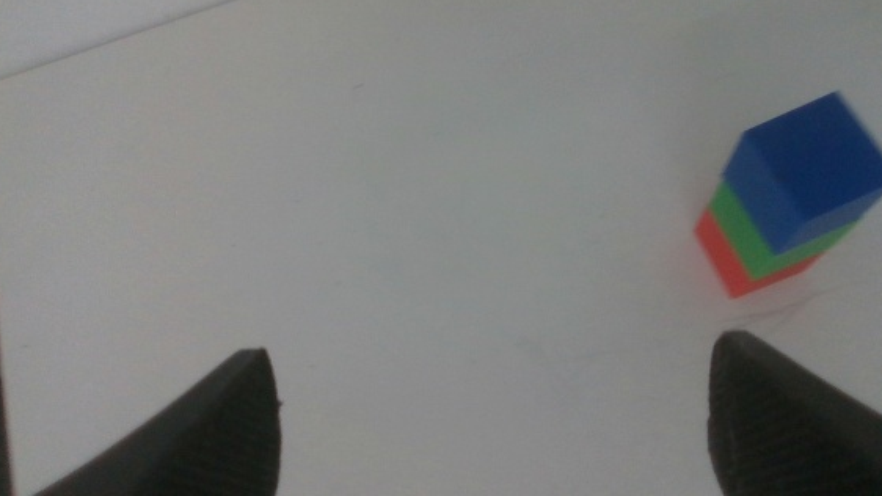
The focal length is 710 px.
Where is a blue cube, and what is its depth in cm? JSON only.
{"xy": [809, 175], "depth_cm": 32.1}
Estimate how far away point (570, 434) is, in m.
0.429
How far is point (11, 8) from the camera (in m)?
0.516
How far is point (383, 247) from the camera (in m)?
0.492
